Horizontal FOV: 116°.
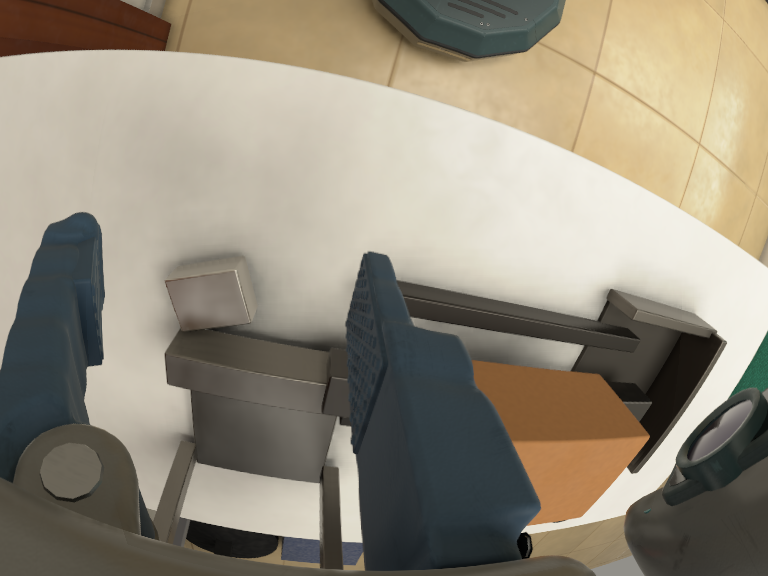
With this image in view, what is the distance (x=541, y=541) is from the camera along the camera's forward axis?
2.208 metres

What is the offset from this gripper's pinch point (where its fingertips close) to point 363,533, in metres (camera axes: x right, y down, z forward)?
(0.008, 0.053, -0.074)

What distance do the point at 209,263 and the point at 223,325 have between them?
0.157 ft

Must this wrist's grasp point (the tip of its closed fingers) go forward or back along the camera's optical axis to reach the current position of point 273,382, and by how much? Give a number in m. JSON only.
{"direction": "forward", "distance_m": 0.115}

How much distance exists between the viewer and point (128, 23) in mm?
563

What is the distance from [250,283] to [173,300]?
0.202 feet

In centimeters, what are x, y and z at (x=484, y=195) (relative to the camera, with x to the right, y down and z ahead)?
(7.6, -7.0, 27.4)

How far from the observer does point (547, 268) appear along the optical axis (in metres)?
0.307

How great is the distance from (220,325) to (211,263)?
47 millimetres

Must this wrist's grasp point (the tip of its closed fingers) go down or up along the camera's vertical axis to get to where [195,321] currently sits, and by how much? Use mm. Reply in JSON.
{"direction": "down", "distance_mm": 25}

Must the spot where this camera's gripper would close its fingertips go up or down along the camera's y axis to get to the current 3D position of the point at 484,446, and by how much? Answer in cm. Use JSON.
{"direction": "down", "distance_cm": 2.7}

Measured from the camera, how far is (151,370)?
0.309 m

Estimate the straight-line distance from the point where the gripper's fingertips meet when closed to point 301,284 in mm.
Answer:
154

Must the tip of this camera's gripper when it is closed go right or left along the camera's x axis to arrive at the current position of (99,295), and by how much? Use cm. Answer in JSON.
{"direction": "left", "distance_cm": 7.9}

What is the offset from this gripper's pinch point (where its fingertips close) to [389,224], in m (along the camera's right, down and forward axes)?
(0.016, -0.047, 0.132)

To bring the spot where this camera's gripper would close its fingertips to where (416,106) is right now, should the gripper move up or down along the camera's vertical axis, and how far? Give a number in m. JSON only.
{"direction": "up", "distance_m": 0.125}

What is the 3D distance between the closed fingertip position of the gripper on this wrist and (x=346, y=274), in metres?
0.147

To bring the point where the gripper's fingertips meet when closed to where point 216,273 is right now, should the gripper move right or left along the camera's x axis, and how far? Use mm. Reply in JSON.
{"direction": "left", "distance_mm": 105}

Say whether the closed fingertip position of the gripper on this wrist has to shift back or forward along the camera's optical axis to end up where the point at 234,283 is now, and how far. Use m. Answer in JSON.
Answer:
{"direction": "forward", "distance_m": 0.108}

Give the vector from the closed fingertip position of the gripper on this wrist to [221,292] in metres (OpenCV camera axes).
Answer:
(-0.104, 0.003, 0.110)
